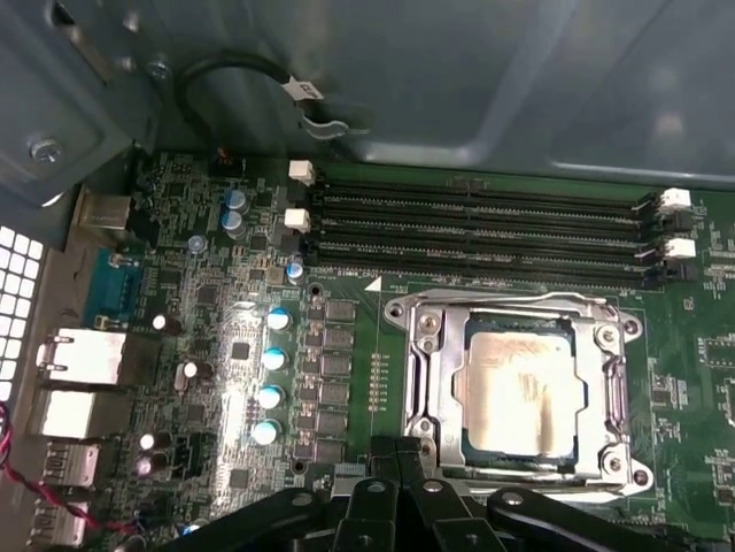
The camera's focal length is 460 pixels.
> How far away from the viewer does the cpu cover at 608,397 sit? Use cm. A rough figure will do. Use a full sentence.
The picture puts the cpu cover at 608,397 at a depth of 17 centimetres.
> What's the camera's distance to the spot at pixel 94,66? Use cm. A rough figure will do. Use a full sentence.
The spot at pixel 94,66 sits 12 centimetres from the camera.
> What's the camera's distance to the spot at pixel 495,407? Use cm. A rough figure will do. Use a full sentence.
The spot at pixel 495,407 lies at roughly 16 centimetres from the camera.
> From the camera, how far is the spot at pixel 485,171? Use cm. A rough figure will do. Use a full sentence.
The picture puts the spot at pixel 485,171 at a depth of 20 centimetres.
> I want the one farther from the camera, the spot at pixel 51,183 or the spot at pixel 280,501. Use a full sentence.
Checking the spot at pixel 51,183 against the spot at pixel 280,501, the farther from the camera turns out to be the spot at pixel 51,183.
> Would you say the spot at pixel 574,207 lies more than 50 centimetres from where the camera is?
no
